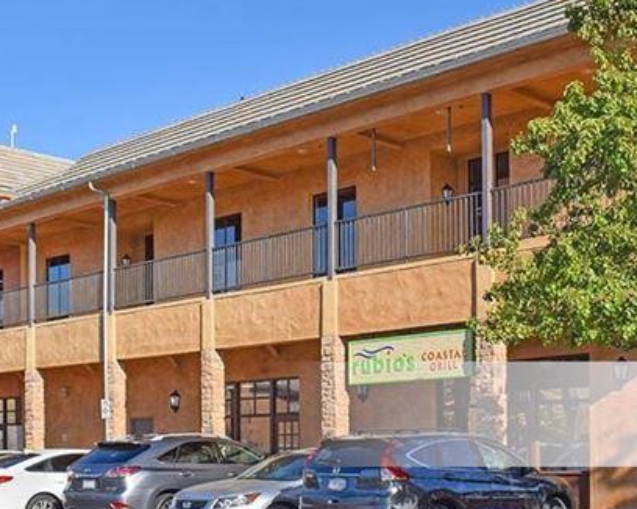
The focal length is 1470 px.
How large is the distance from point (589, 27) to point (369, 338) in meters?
10.7

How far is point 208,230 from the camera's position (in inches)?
1184

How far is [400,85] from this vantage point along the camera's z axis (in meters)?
25.1

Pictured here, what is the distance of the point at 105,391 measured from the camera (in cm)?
3337

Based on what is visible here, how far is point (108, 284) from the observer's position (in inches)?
1330

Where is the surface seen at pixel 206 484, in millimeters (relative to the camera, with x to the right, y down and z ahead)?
(-1564, 3243, 21075)

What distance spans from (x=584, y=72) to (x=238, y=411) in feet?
43.9

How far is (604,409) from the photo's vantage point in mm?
22763

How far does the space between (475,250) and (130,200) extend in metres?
17.9

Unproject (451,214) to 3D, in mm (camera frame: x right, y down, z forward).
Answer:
(2444, -727, 26855)

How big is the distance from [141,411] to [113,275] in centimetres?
404

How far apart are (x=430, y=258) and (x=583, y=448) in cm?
413

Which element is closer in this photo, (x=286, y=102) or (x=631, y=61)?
(x=631, y=61)

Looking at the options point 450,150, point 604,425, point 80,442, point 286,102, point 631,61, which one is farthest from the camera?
point 80,442

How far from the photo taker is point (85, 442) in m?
38.7

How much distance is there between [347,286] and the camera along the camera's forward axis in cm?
2674

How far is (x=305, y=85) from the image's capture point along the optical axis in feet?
111

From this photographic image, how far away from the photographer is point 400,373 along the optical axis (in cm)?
2540

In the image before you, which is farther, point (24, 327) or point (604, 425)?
point (24, 327)

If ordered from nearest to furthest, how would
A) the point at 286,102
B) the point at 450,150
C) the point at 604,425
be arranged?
the point at 604,425
the point at 450,150
the point at 286,102

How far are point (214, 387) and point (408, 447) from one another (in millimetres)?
12375

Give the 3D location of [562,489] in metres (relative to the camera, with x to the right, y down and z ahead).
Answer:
(3.25, 3.13, 19.54)

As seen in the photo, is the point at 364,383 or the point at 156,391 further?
the point at 156,391
